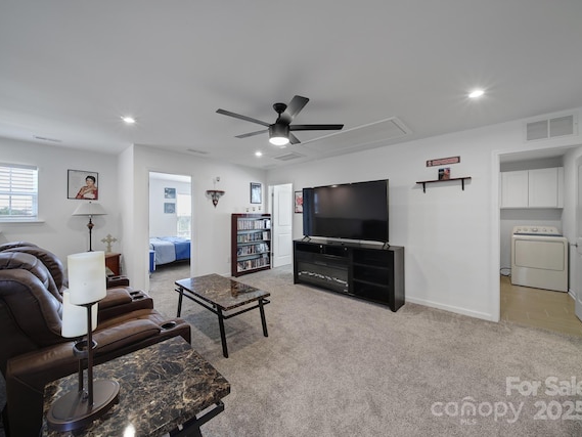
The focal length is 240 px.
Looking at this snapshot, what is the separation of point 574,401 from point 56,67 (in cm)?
459

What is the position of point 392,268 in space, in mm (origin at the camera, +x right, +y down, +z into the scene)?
(1399, 693, 3402)

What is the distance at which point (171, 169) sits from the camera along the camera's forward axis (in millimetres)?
4283

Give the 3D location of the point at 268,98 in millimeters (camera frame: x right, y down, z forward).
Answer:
(-221, -1159, 2336)

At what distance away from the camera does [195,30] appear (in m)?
1.49

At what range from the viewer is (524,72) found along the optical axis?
1965 millimetres

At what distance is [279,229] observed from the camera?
6.12 meters

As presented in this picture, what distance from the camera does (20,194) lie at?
147 inches

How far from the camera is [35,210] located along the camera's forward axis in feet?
12.6

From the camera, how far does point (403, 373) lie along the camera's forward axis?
2084mm

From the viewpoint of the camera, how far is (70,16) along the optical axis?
4.47 ft

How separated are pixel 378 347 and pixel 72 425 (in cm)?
240

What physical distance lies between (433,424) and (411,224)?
2.61 metres

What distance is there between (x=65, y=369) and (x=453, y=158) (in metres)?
4.30

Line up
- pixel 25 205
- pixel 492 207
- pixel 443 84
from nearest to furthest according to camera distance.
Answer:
pixel 443 84
pixel 492 207
pixel 25 205

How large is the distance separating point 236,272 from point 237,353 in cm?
284

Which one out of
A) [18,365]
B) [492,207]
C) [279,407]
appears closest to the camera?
[18,365]

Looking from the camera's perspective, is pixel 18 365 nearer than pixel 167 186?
Yes

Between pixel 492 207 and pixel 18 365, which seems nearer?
pixel 18 365

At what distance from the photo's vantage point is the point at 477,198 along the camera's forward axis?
3.18 m

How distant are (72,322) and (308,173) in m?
4.46

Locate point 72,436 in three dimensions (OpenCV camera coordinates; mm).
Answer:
(-714, 709, 769)
